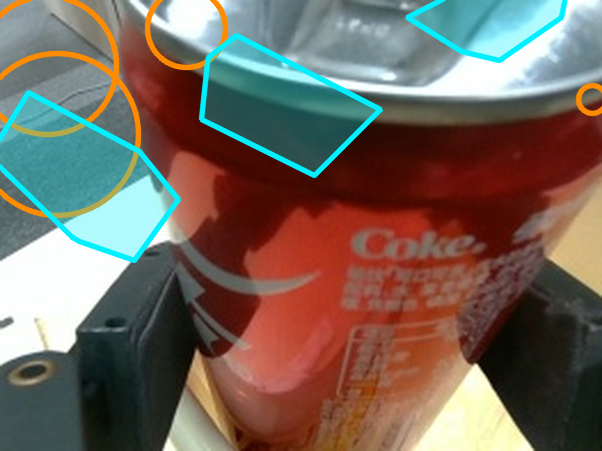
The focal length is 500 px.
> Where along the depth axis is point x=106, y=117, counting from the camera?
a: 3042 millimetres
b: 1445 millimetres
b
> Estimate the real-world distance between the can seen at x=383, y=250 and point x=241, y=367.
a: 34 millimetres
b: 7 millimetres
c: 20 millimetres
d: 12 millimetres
a
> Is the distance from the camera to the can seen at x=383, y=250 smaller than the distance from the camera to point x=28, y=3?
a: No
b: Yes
b
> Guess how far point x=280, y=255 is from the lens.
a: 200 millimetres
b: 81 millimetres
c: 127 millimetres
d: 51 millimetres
d
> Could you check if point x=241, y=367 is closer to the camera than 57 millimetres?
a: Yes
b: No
b
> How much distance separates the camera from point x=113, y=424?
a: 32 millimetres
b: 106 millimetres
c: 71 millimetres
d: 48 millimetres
c
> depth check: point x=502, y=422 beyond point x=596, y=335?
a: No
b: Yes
b
